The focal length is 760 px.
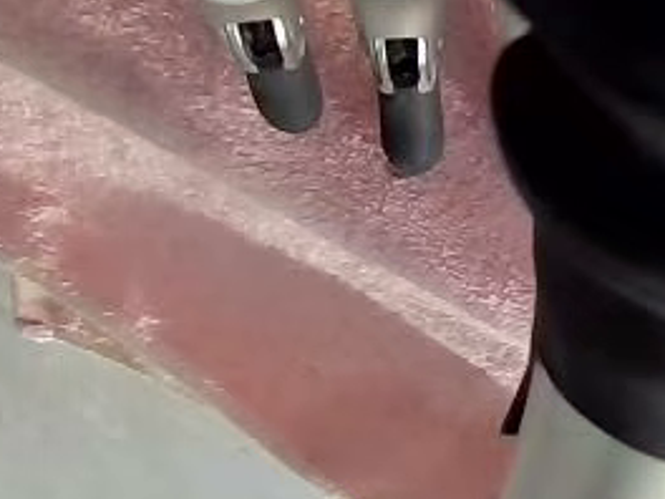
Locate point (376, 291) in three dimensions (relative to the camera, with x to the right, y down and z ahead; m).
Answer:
(0.014, 0.013, 0.244)

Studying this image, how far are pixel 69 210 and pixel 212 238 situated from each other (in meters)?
0.049

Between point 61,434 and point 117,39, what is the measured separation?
231mm

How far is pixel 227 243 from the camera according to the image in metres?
0.261

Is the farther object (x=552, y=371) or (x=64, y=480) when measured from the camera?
(x=64, y=480)

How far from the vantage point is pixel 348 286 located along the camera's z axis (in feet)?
0.814

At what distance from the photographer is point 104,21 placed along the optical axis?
0.651 feet

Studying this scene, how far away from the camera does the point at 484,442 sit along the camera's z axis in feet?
0.845

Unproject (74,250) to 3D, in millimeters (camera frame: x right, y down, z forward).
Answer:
(-84, 1, 285)

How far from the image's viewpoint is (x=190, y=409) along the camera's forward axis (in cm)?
33.0

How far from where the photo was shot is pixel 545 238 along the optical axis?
0.062 meters

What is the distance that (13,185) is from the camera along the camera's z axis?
27.5cm

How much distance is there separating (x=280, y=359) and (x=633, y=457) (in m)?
0.218

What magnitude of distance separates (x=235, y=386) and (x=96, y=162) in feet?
0.326

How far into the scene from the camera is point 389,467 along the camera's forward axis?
0.274 meters

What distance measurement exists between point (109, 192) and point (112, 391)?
0.359 feet

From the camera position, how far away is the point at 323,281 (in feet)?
0.824

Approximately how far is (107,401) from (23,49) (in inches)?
6.82

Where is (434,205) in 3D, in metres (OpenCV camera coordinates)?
(0.027, -0.012, 0.198)

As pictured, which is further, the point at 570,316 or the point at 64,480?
the point at 64,480
